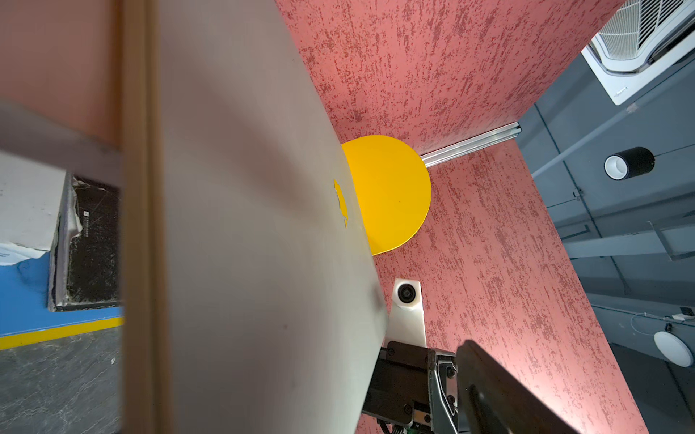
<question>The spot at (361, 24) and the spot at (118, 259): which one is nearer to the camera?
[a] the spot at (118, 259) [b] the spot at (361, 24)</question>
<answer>a</answer>
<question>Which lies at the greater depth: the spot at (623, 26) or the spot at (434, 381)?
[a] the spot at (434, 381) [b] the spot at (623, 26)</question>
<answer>b</answer>
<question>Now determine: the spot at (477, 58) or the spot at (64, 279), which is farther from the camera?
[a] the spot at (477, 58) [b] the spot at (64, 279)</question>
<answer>a</answer>
